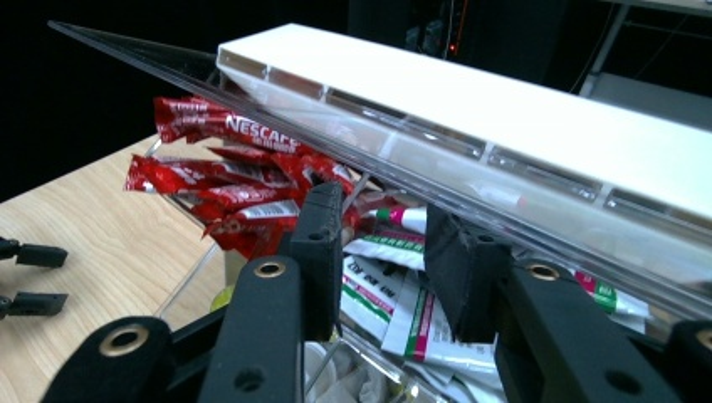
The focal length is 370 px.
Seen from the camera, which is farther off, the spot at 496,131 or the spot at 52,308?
The spot at 52,308
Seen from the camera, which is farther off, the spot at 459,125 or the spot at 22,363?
The spot at 22,363
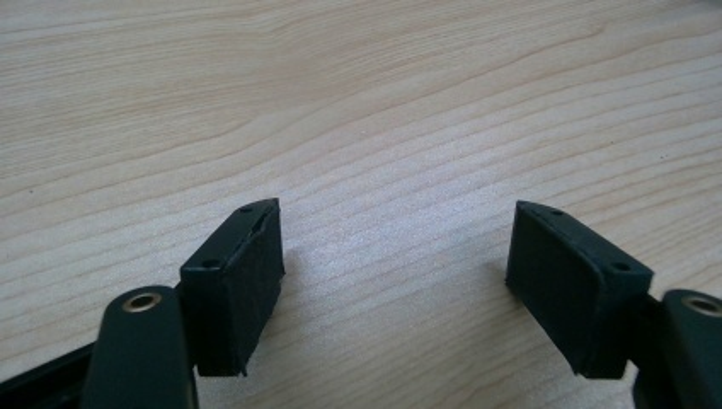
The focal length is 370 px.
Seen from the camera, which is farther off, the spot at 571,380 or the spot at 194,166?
The spot at 194,166
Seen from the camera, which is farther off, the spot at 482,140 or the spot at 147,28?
The spot at 147,28
